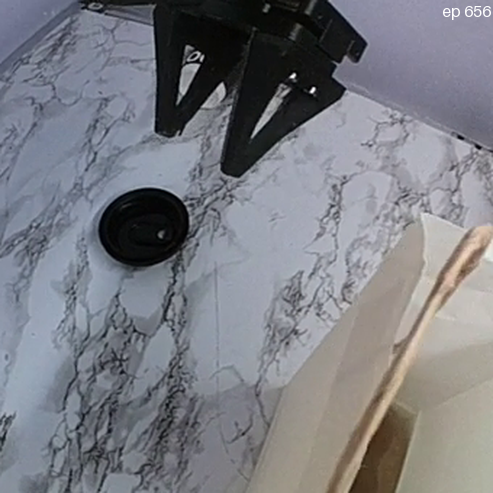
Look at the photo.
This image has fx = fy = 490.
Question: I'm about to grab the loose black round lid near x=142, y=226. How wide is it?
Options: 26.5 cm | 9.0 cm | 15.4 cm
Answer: 9.0 cm

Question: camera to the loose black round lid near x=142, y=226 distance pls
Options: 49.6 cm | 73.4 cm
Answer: 49.6 cm

